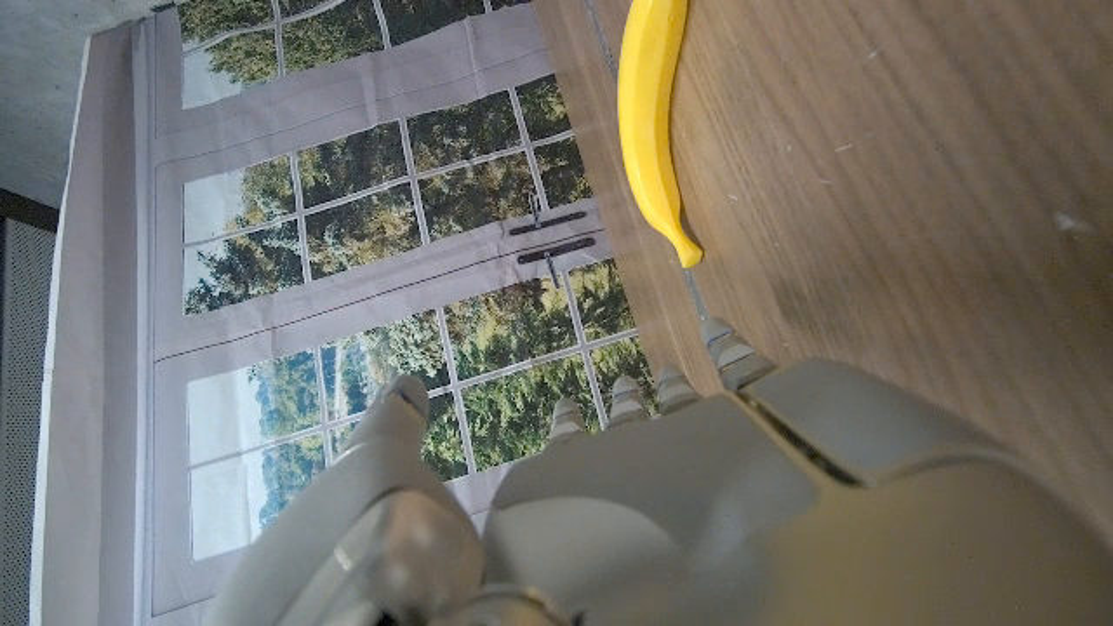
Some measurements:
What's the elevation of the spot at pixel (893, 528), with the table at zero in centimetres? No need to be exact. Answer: about 9 cm
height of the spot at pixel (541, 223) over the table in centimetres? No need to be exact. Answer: about 9 cm
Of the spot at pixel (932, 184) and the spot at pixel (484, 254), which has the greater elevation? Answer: the spot at pixel (484, 254)
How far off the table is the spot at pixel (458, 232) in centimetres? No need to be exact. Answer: about 22 cm
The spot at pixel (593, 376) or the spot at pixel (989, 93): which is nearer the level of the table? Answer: the spot at pixel (989, 93)
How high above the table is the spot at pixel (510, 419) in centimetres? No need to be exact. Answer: about 21 cm
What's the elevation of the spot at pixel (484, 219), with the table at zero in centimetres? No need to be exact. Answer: about 18 cm
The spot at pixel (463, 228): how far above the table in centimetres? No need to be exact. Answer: about 22 cm
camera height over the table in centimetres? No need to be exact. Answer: about 12 cm
